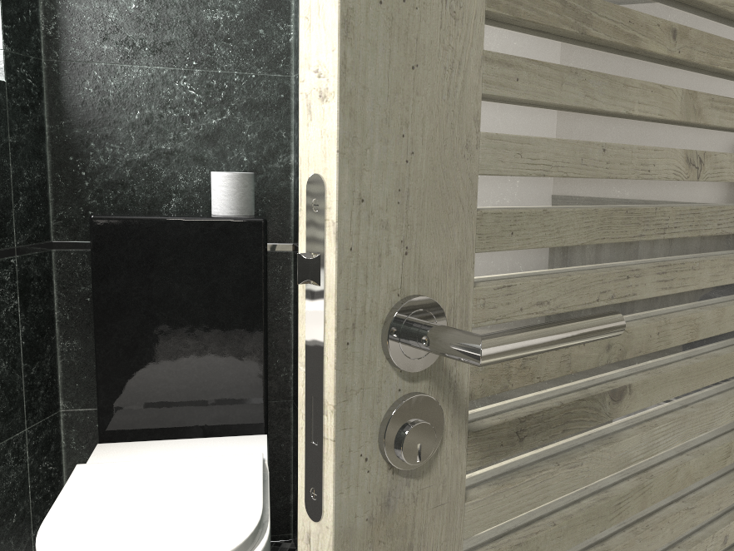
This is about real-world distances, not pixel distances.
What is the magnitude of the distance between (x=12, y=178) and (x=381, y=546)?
1979 mm

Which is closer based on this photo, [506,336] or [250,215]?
[506,336]

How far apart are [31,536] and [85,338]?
621mm

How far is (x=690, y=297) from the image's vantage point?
0.88 meters

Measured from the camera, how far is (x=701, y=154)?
31.9 inches

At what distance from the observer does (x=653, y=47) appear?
28.6 inches

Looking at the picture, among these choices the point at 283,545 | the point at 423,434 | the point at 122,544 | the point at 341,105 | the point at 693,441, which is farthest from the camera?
the point at 283,545

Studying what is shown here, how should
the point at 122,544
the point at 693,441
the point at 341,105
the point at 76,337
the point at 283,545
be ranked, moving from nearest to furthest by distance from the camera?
the point at 341,105 < the point at 693,441 < the point at 122,544 < the point at 76,337 < the point at 283,545

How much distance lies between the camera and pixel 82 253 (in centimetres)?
243

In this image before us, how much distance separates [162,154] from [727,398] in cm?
194

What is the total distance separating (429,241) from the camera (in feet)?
1.90

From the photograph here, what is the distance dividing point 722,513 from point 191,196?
189 centimetres

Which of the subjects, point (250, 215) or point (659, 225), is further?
point (250, 215)

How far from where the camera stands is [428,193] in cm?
57

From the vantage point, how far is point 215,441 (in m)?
2.24

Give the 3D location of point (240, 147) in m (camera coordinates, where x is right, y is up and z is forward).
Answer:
(-0.40, 0.42, 2.44)

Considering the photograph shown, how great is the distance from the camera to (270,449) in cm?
261

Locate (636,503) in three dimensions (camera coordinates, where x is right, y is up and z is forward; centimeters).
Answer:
(32, -27, 83)

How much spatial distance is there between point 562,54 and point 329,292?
0.34 metres

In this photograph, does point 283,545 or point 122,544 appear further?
point 283,545

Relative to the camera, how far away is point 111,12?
233 centimetres

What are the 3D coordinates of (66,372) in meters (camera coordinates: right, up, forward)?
(-0.96, -0.31, 2.48)

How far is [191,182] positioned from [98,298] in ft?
1.56
